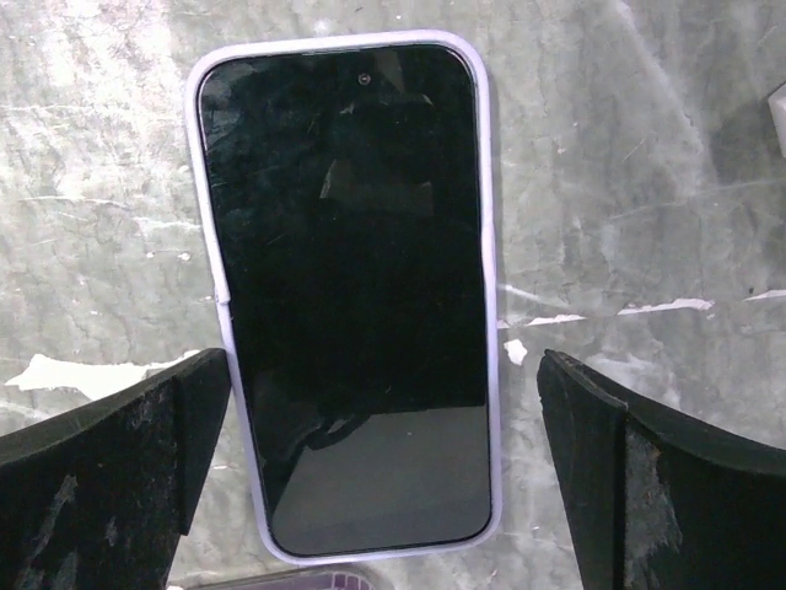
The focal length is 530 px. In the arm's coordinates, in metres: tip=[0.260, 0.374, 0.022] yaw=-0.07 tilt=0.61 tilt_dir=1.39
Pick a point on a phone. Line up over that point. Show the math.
Phone: at (339, 122)
Spot straight below the gripper: (383, 349)
Offset right in the image ≈ -0.010 m
Offset up in the image ≈ 0.063 m
Image right, in the arm's axes = (cos(yaw), sin(yaw)) = (cos(-0.07), sin(-0.07)) = (0.998, -0.070)
Image up, in the arm's axes = (-sin(yaw), cos(yaw)) = (0.070, 0.998)
Move = offset right · image right + offset up · image up = -0.010 · (0.998, -0.070) + 0.063 · (0.070, 0.998) = (-0.006, 0.064) m
Goal = tip + move = (0.260, 0.374) + (-0.006, 0.064) = (0.254, 0.438) m
Distance to move = √((-0.006)² + 0.064²) = 0.064 m
Lined up before moving (within 0.02 m)? 0.064 ≥ 0.02, so no
